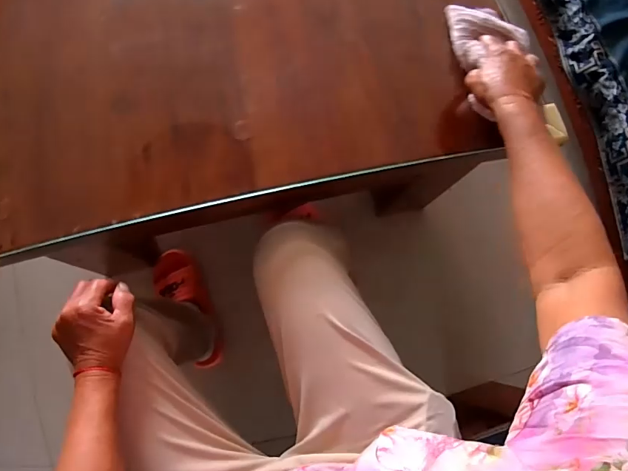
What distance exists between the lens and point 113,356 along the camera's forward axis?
42.6cm

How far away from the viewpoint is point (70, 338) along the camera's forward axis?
0.417 meters

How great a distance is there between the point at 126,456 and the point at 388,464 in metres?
0.287

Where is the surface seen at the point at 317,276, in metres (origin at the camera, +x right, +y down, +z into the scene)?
(0.004, 0.045, 0.491)

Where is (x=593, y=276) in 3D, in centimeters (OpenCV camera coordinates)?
(22.3, 3.2, 31.1)

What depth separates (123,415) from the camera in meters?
0.444

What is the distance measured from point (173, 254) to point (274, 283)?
1.674 ft

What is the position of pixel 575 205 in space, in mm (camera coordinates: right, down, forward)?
(230, -27, 352)

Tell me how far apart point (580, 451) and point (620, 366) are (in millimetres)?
66

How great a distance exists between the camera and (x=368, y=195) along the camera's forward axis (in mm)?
1044

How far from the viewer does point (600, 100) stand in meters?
0.727

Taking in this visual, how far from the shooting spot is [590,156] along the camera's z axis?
2.841ft

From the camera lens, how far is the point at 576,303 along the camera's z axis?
0.316 m

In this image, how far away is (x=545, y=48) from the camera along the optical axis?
0.952 metres

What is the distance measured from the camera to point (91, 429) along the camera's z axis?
1.182ft

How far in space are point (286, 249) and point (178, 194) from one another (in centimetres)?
13.4
